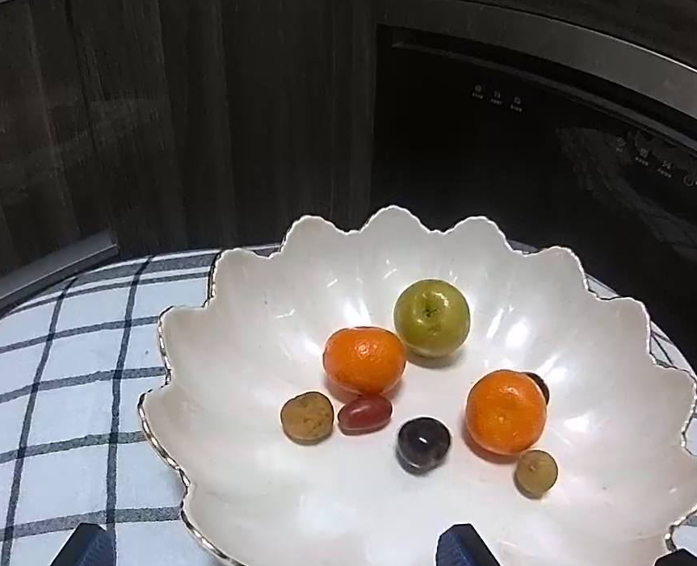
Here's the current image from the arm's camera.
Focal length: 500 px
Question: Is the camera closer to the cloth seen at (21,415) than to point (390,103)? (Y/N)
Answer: Y.

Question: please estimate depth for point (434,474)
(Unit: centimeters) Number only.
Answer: 24.3

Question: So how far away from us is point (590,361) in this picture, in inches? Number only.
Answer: 11.3

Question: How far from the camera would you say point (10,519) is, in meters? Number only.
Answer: 0.195

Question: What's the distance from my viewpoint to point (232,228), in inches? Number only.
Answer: 27.6

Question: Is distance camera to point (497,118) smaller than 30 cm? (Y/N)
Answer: N.

